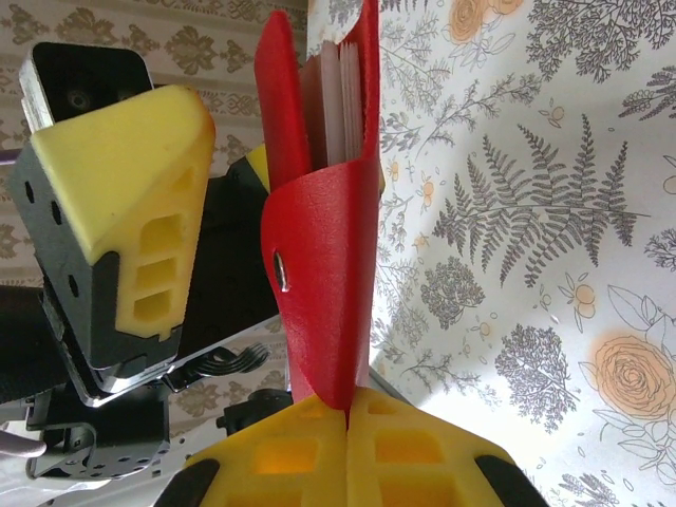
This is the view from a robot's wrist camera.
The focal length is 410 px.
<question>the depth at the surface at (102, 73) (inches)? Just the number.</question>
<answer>6.1</answer>
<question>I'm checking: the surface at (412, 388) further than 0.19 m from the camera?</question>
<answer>Yes</answer>
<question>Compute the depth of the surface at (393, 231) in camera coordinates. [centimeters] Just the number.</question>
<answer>39.4</answer>
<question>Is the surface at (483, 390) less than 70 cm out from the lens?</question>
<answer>Yes</answer>
